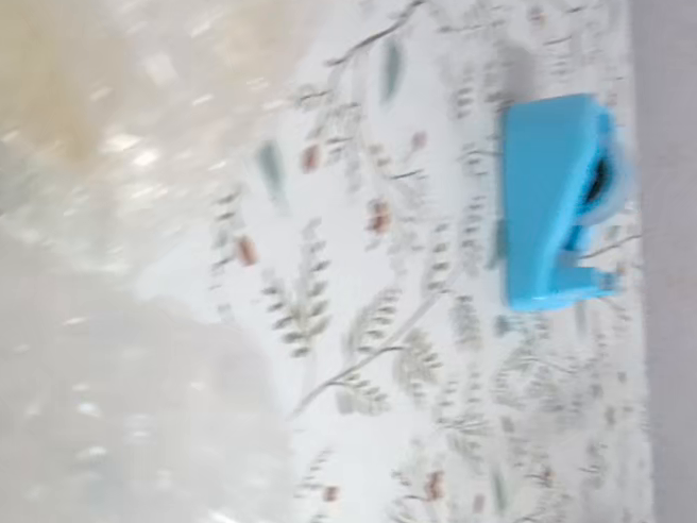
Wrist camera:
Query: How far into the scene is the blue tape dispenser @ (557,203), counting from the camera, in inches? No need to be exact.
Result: 15 inches
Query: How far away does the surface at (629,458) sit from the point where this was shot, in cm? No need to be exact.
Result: 50 centimeters
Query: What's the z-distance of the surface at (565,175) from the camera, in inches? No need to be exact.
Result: 15 inches
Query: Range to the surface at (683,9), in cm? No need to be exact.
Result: 68 centimeters
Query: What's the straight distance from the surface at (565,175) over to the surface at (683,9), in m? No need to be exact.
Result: 0.38 meters
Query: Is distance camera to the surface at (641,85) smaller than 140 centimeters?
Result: yes
